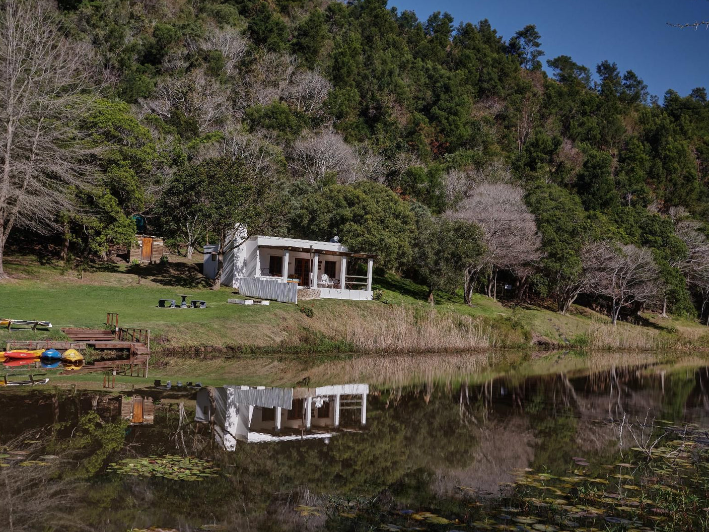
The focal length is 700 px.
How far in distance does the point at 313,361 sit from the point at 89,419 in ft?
45.3

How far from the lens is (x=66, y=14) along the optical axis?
70.3 m

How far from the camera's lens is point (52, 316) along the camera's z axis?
1020 inches

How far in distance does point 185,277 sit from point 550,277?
2684 cm

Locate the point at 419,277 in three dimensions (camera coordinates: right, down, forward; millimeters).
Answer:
(4865, 852, 52924)

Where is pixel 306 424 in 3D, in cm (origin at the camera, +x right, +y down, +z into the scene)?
(-110, 366, 1621)

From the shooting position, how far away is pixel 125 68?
65519 millimetres

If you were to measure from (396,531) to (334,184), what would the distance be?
39.5 m

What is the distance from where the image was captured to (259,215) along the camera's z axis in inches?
1547

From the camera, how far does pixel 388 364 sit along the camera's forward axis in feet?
94.0

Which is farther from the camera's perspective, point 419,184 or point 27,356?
point 419,184

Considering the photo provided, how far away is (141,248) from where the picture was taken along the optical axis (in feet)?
149

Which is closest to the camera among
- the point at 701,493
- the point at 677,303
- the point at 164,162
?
the point at 701,493

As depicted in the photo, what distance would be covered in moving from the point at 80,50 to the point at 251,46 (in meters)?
24.0

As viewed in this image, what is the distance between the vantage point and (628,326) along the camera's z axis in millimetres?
50913

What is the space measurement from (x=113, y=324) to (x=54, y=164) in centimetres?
1436

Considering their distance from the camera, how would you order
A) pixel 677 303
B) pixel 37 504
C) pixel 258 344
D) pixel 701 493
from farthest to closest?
pixel 677 303, pixel 258 344, pixel 701 493, pixel 37 504

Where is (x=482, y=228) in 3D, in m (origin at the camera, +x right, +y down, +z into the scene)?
(8.89, -2.60, 48.82)

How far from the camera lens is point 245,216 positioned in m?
38.4

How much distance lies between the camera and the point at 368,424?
16.8m

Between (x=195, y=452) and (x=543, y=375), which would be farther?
(x=543, y=375)

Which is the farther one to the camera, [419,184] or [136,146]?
[419,184]

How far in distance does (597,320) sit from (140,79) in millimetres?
42987
